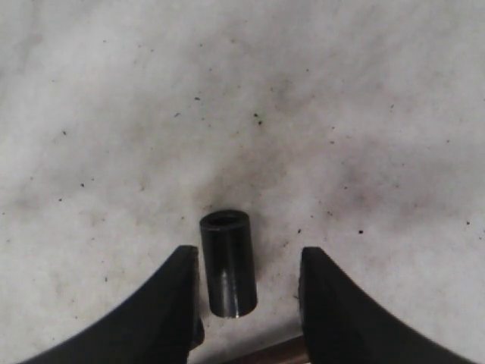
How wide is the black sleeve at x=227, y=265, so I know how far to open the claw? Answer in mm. It's about 18 mm across.
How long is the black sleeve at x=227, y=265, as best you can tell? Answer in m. I'd guess 0.039 m.
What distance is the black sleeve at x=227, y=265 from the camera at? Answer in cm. It's 13.3 cm away.
